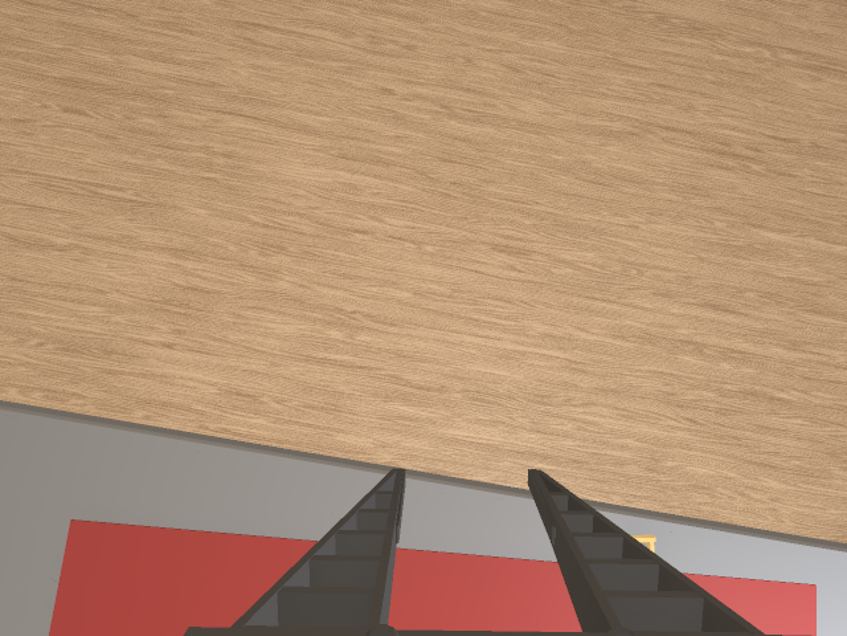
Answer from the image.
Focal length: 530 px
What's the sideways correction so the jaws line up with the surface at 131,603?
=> 18.4 centimetres to the left
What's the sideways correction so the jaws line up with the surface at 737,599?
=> 18.3 centimetres to the right
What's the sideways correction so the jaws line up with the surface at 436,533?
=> 0.7 centimetres to the left
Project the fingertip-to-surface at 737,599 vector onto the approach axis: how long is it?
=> 16.7 centimetres
